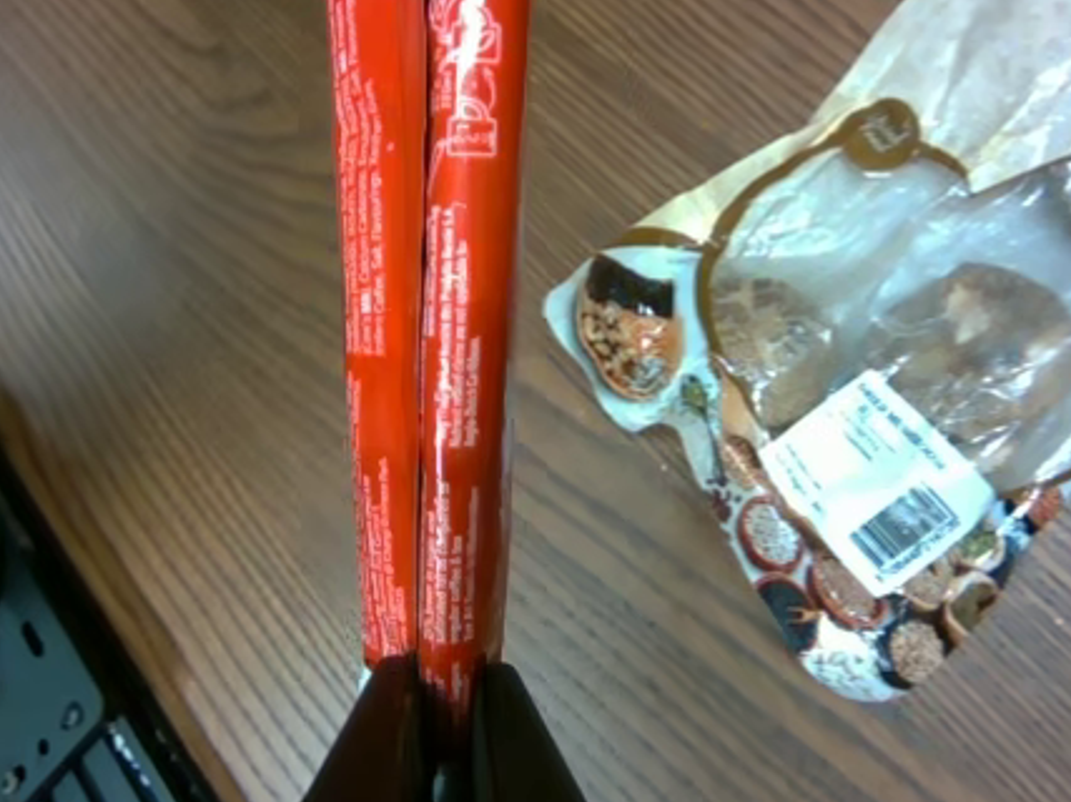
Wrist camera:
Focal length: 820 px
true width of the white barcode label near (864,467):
0.05 metres
